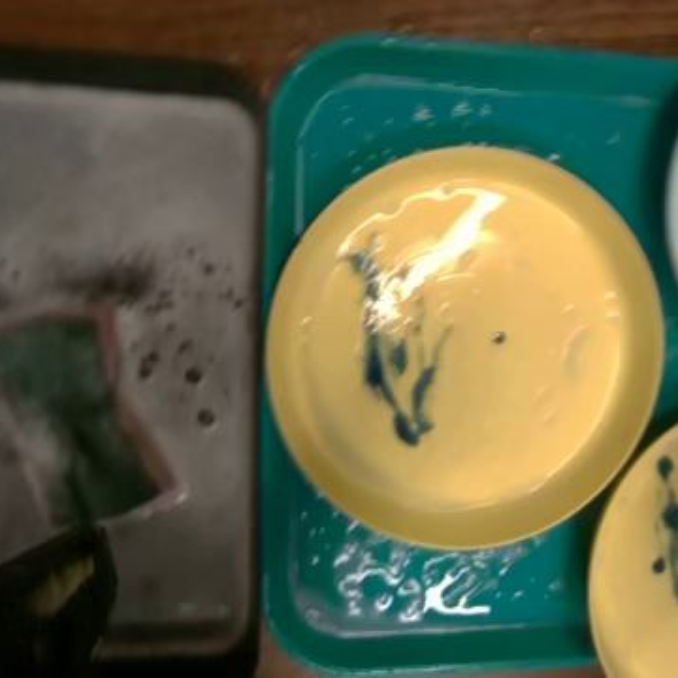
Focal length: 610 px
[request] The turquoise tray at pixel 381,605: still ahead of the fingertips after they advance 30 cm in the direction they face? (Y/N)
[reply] N.
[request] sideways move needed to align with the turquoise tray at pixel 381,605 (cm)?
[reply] left by 1.5
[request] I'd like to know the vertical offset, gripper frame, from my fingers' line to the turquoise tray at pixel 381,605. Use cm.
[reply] down by 18.4
